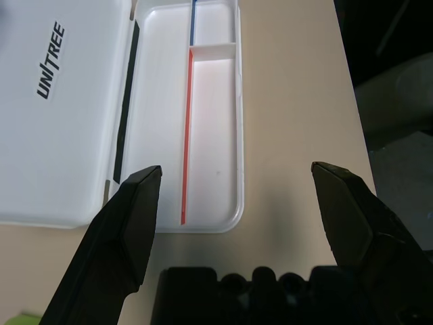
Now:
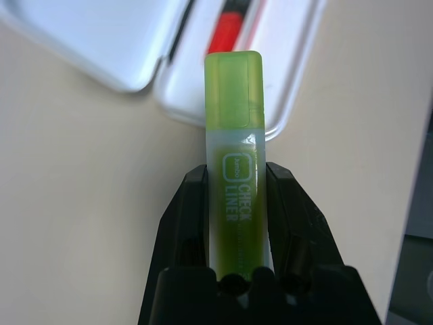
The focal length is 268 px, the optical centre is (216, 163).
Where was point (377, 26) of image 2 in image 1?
[293, 89]
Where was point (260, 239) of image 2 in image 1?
out of view
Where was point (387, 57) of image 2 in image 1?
[313, 113]
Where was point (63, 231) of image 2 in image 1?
out of view
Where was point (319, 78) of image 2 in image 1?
[261, 150]
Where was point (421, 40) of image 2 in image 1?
[334, 91]
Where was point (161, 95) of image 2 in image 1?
hidden
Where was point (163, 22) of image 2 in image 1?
[100, 147]
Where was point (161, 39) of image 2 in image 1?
[102, 163]
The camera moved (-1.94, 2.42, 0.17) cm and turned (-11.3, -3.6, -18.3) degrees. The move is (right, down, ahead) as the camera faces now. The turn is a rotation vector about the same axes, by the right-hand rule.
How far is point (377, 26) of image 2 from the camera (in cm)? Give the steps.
Match in image 1: (293, 89)
Lens distortion: small
Without the rotation = (293, 89) rotated by (11.3, 3.6, 18.3) degrees = (348, 61)
Shift in y = 61 - 26 = 35 px
Pixels from centre = 61 - 163 = -102 px
Depth = (focal length × move down - pixels from centre × move ahead) / shift = (268 × 2.42 - (-102) × 0.17) / 35 = (648.56 - (-17.34)) / 35 = 665.9 / 35 = 19.0 cm
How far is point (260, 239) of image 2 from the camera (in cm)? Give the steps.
Match in image 1: out of view, so can't triangulate
Depth by eye ≈ 10.6 cm
